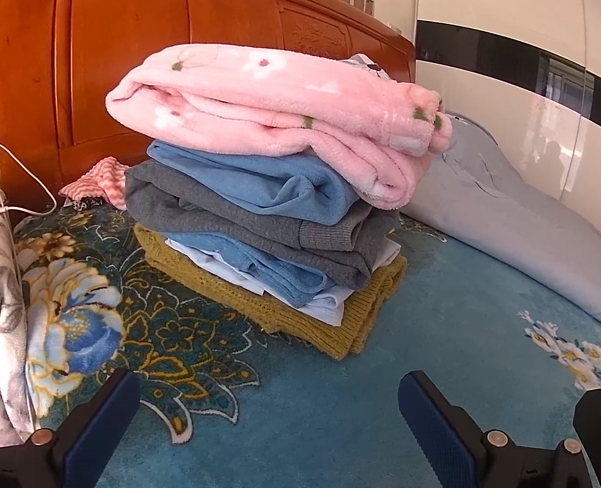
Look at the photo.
Tell me: the headboard at (157, 43) or pixel (347, 241), which is nearer the camera? Answer: pixel (347, 241)
Checking: how far is pixel (4, 240) from my camera right now? Measure in inches. Roughly is fine. Write numbers in words. Answer: nine inches
What's the camera's distance to pixel (138, 330)? Measure in inches. Roughly is fine. Write numbers in words. Answer: ten inches
Is pixel (126, 451) more in the foreground than pixel (149, 267)? Answer: yes
Tell me whether pixel (282, 225) is closer to the camera than pixel (260, 98). Answer: no
